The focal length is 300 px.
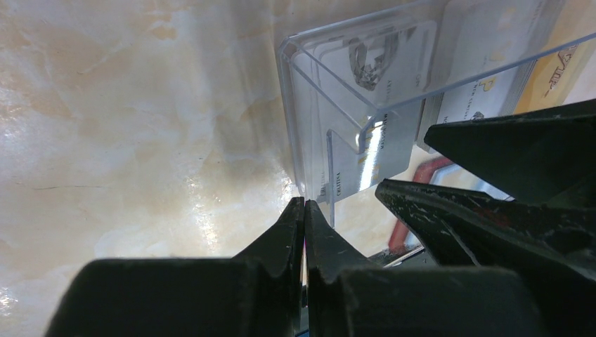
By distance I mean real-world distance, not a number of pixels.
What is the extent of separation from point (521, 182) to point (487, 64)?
0.221 feet

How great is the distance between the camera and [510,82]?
0.581ft

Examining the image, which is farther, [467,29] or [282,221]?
[467,29]

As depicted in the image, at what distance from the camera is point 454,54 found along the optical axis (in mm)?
153

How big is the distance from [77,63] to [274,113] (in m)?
0.073

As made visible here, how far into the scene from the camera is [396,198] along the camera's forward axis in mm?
132

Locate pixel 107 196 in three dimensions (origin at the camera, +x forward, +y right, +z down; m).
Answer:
(0.128, -0.083, 0.012)

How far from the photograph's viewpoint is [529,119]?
0.397 ft

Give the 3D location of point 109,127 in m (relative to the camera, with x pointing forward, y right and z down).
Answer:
(0.111, -0.071, -0.015)

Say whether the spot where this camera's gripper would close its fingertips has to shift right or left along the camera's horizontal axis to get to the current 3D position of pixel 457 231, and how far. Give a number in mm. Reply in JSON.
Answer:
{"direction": "right", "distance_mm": 57}

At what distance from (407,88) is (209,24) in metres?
0.091

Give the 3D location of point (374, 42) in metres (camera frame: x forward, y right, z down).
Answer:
(0.130, 0.030, -0.054)

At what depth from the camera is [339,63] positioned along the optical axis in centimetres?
12.6

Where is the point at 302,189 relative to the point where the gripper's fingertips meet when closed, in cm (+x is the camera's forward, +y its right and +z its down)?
(2.8, 0.0, -0.7)

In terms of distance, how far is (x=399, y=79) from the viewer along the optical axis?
0.462ft

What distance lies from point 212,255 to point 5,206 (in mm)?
98

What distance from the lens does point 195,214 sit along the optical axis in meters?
0.155

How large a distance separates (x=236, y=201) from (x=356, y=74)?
0.291 ft

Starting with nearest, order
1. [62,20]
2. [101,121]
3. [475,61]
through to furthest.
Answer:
[62,20] → [101,121] → [475,61]

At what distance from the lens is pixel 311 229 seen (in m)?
0.101

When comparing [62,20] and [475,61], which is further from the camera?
[475,61]

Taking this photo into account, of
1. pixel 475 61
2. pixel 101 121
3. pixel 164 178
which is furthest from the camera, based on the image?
pixel 475 61

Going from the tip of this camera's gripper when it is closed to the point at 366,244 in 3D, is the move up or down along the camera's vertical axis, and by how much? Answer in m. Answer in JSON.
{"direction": "down", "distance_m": 0.047}

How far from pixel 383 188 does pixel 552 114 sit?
0.233 ft

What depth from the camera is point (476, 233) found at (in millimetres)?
101

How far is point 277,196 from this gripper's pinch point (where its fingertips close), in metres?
0.030

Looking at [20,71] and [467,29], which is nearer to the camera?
[20,71]
